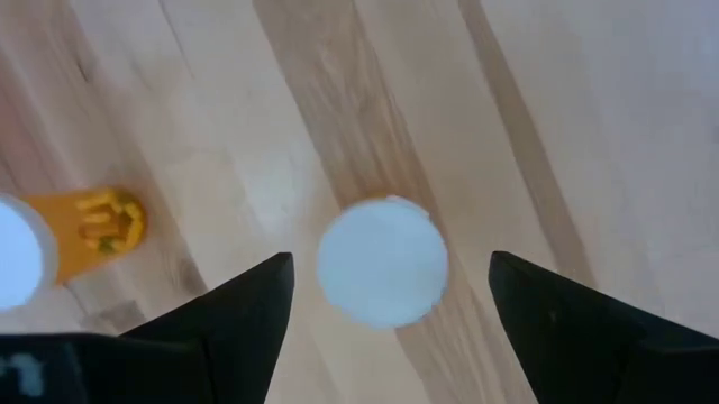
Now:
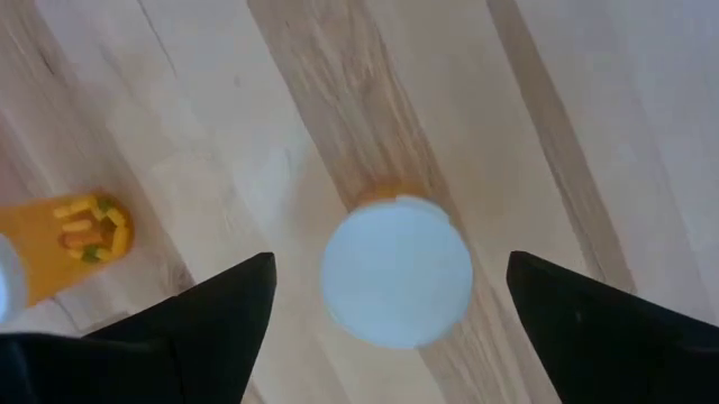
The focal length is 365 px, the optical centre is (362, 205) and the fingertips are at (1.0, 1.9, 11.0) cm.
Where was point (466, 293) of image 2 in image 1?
[440, 284]
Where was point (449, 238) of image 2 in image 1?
[427, 232]
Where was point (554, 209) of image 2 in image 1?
[526, 213]
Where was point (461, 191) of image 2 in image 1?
[445, 198]
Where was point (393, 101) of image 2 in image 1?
[388, 117]
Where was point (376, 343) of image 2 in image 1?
[362, 321]
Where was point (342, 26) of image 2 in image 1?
[346, 50]
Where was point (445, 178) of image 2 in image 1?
[431, 187]
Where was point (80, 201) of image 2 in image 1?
[101, 195]
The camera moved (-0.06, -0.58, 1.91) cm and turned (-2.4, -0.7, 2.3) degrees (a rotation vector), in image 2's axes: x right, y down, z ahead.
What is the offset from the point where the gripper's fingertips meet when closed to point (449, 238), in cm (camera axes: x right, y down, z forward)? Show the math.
In image 1: (427, 232)
Lens distortion: small
Without the rotation = (427, 232) rotated by (2.4, 0.7, -2.3) degrees = (432, 214)
Parallax in y = 214 − 238 = -24 px
Pixels from centre = 214 − 205 = 9 px
Depth = (focal length × move down − pixels from centre × move ahead) / parallax = (365 × (-0.58) − 9 × 1.91) / (-24) = (-211.7 − 17.19) / (-24) = -228.89 / (-24) = 9.5 cm
Right of the camera = (x − centre x) × depth / focal length = (449 − 362) × 9.5 / 365 = 2.3 cm
Down from the camera = (y − centre y) × depth / focal length = (238 − 205) × 9.5 / 365 = 0.9 cm
From the fingertips = (right, down, depth) − fingertips = (2.3, 0.9, 9.5) − (1.0, 1.9, 11.0) = (1.3, -1.0, -1.5) cm
Between the fingers? maybe
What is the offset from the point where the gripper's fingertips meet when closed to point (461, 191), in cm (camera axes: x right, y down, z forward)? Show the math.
In image 1: (445, 198)
Lens distortion: small
Without the rotation = (445, 198) rotated by (2.4, 0.7, -2.3) degrees = (449, 179)
Parallax in x = 449 − 461 = -12 px
Pixels from centre = 449 − 362 = 87 px
Depth = (focal length × move right − pixels from centre × move ahead) / parallax = (365 × (-0.06) − 87 × 1.91) / (-12) = (-21.9 − 166.17) / (-12) = -188.07 / (-12) = 15.7 cm
Right of the camera = (x − centre x) × depth / focal length = (461 − 362) × 15.7 / 365 = 4.3 cm
Down from the camera = (y − centre y) × depth / focal length = (191 − 205) × 15.7 / 365 = -0.6 cm
From the fingertips = (right, down, depth) − fingertips = (4.3, -0.6, 15.7) − (1.0, 1.9, 11.0) = (3.3, -2.5, 4.7) cm
Between the fingers? no
